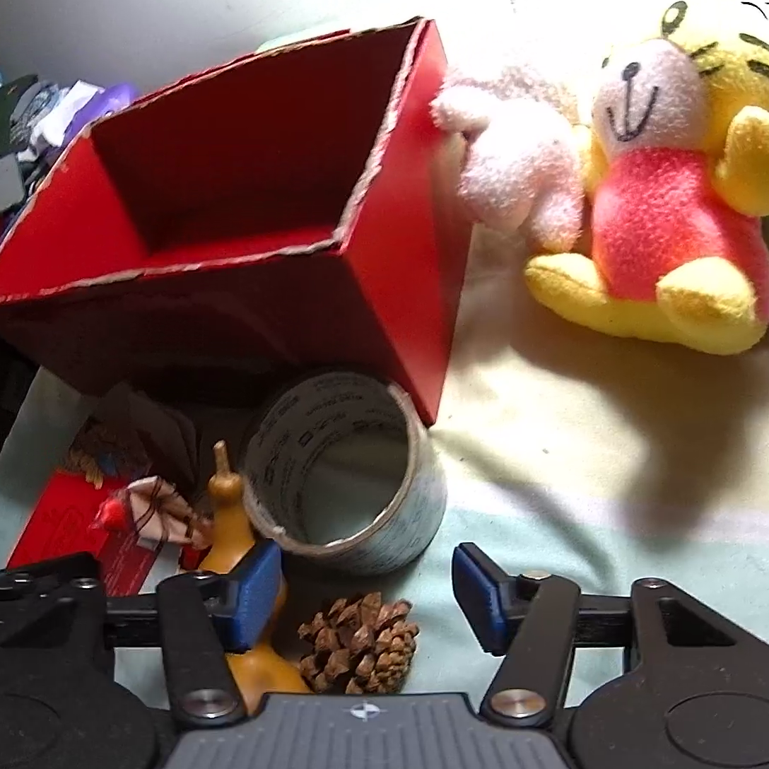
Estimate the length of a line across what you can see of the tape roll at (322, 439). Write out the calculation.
Physical size ≈ 9.2 cm
Edge pixels: (250, 438), (445, 503)
Size in pixels = sqrt((445 - 250)^2 + (503 - 438)^2) = 206 px
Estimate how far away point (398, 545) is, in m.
0.219
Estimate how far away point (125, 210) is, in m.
0.401
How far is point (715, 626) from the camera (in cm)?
6.6
